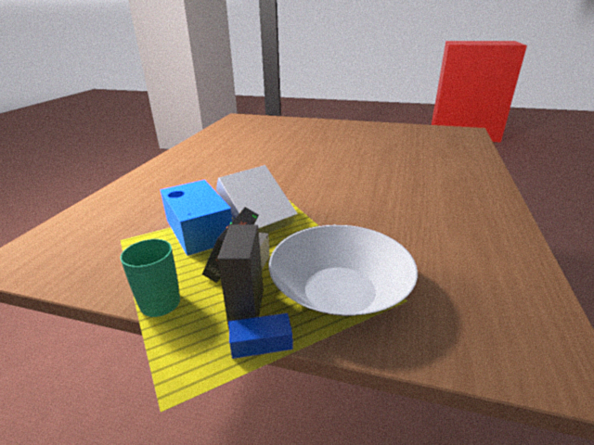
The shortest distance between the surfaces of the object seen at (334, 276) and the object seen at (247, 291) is 12 mm.
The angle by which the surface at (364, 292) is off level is 0°.
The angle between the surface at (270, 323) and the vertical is 90°.
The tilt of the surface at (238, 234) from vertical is 90°.
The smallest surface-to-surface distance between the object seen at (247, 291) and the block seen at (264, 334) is 5 mm.
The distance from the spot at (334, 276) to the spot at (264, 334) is 172 mm.
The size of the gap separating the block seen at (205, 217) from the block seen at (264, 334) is 209 mm.
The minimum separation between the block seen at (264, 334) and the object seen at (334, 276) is 19 mm.
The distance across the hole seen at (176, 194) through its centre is 31 mm.
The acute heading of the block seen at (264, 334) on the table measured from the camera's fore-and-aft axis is 80°.
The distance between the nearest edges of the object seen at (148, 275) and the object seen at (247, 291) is 77 mm.
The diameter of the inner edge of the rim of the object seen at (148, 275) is 62 mm.
